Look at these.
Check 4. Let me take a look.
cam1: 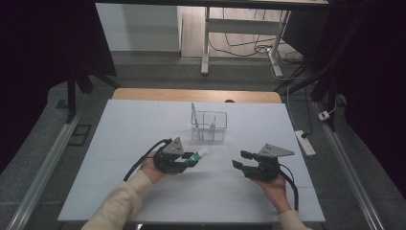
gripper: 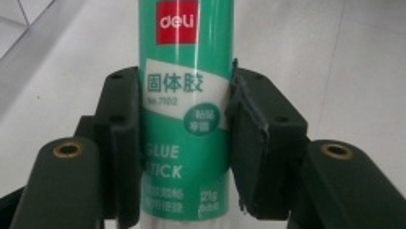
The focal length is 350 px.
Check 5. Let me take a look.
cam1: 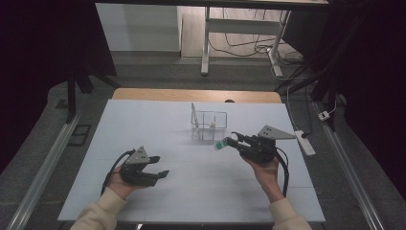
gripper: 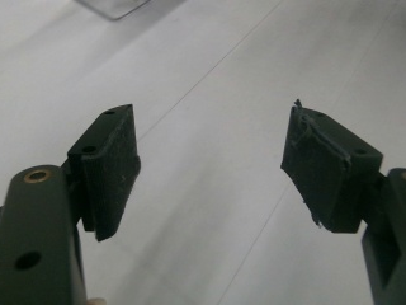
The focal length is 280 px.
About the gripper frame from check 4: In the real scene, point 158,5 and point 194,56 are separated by 15 mm, point to point.
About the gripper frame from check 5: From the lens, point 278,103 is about 203 mm away.
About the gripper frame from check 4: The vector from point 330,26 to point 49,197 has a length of 228 mm.
